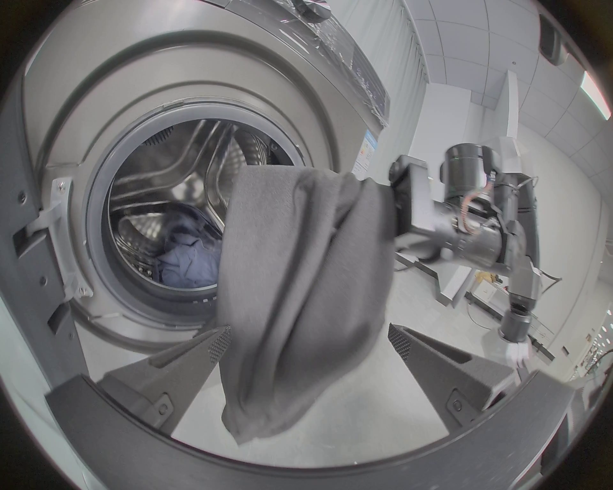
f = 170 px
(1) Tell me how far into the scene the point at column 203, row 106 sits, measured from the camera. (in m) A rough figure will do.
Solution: 0.11
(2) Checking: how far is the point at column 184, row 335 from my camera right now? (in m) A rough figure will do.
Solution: 0.21
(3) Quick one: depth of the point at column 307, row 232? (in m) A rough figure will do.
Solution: 0.11
